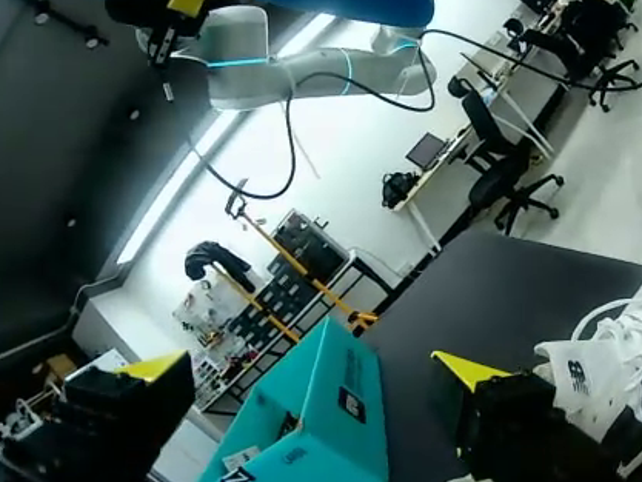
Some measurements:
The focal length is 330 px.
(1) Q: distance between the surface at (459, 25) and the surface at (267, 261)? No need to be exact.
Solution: 3.3m
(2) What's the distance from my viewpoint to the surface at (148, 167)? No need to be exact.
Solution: 3.2m
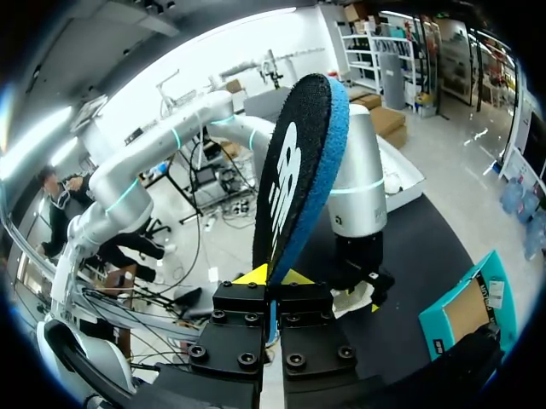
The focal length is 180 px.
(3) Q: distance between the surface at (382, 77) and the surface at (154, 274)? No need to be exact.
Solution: 4.6m
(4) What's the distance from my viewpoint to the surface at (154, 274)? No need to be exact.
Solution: 1.6m
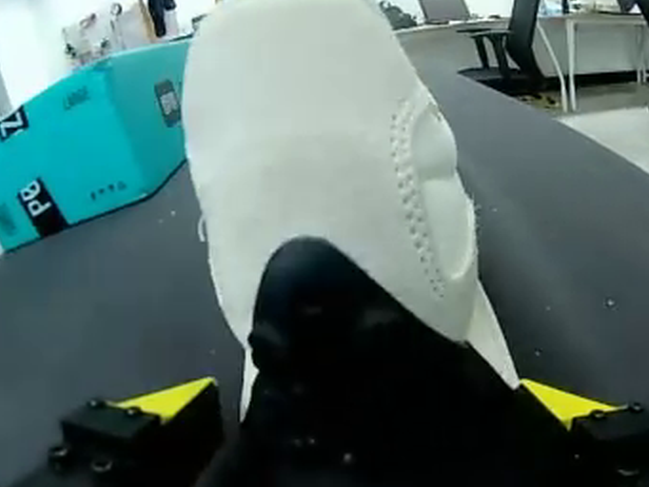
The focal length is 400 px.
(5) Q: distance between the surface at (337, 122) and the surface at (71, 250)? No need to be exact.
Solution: 0.4m
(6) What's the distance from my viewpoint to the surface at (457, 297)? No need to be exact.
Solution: 0.1m
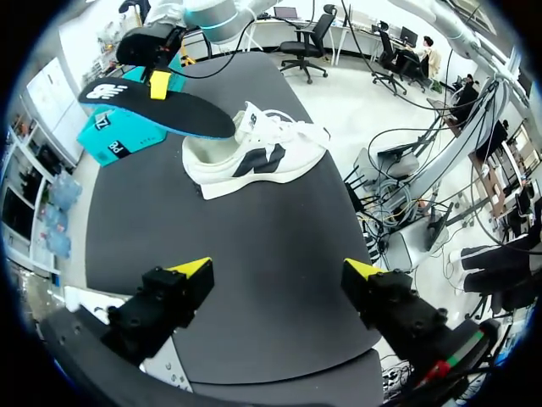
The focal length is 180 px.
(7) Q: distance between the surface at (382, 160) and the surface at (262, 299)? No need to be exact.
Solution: 1.0m
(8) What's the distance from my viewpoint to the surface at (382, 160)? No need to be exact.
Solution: 0.9m
